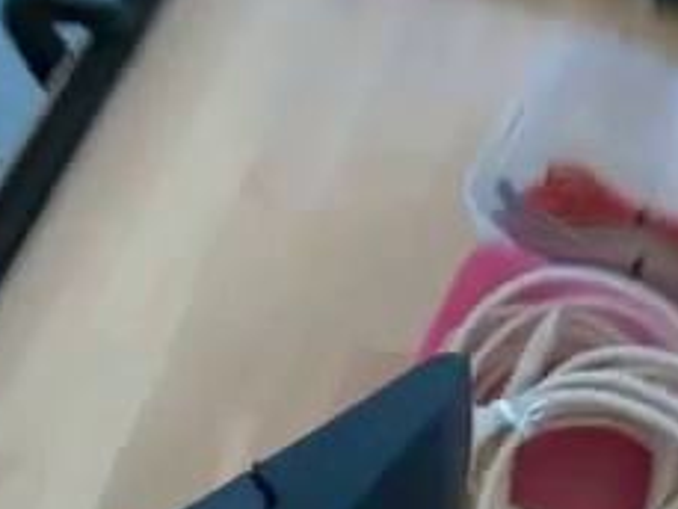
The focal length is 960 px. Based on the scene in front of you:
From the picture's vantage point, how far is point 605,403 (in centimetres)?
42.3

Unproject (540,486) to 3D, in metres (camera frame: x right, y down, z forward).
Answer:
(0.100, 0.116, 0.469)

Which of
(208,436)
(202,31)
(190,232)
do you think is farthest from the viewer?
(202,31)

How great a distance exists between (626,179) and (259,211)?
0.219 m

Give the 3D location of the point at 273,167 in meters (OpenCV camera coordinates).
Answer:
(-0.035, -0.053, 0.599)

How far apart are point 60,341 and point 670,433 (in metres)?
0.325

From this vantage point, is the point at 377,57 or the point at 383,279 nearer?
the point at 383,279

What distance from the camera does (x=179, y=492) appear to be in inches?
20.09

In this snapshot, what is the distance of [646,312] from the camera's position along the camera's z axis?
1.479ft

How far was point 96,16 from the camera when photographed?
63.0 centimetres

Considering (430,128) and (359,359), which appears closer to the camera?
(359,359)

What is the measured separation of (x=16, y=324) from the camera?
56.4 cm

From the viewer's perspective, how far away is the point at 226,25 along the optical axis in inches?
25.87

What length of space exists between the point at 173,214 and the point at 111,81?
106 mm

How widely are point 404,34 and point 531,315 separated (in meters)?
0.260

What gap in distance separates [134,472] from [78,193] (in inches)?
6.81

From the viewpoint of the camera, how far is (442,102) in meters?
0.612

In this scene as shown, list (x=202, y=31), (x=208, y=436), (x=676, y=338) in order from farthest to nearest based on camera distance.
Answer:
(x=202, y=31) → (x=208, y=436) → (x=676, y=338)

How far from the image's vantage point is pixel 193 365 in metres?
0.542

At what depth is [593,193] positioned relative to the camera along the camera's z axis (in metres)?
0.542

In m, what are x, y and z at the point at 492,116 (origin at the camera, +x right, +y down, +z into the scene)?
(0.098, -0.087, 0.603)

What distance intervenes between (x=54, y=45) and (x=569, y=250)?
0.354m

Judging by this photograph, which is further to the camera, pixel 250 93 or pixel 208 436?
pixel 250 93
